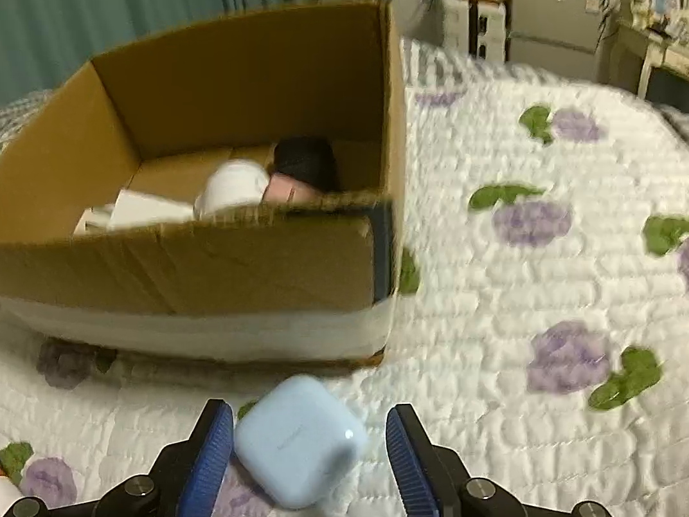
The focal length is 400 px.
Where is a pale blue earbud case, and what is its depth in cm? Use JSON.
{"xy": [297, 443], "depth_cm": 14.6}
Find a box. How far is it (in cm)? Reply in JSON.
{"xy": [251, 283], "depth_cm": 12.3}
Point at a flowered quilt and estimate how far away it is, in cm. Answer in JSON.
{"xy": [598, 330], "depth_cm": 15.4}
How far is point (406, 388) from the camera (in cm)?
17.3
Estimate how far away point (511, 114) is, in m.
0.25
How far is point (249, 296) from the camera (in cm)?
13.0
